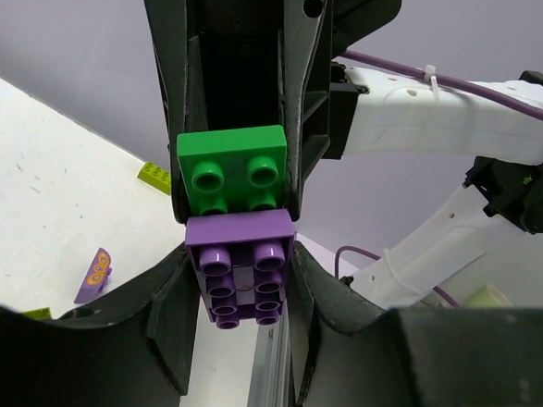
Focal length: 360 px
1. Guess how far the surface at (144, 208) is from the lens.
22.6 inches
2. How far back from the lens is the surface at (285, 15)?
5.4 inches
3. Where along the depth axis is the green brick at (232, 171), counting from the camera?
4.3 inches
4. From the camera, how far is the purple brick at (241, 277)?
4.9 inches
